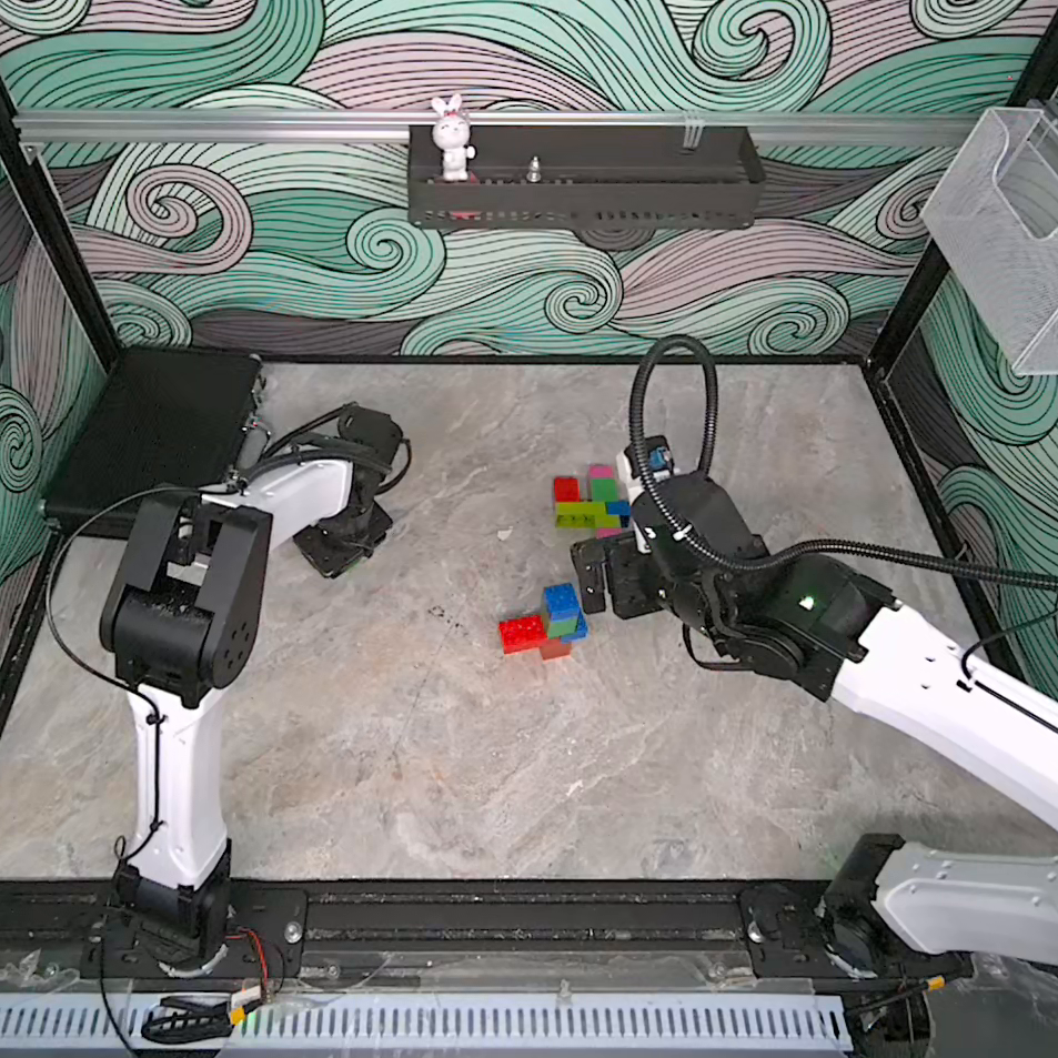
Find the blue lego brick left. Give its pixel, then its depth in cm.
(561, 598), 85.0 cm
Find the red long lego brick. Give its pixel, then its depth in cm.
(523, 633), 88.6 cm
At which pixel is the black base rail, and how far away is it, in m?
(686, 928), 0.764 m
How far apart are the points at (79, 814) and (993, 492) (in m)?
1.132
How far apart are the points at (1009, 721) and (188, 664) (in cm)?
50.0
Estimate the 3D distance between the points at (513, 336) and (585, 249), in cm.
18.3
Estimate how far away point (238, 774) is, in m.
0.847
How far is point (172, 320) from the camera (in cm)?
122.5
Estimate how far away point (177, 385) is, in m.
1.141
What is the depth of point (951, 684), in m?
0.471
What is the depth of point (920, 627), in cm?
50.0
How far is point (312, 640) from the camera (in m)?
0.944
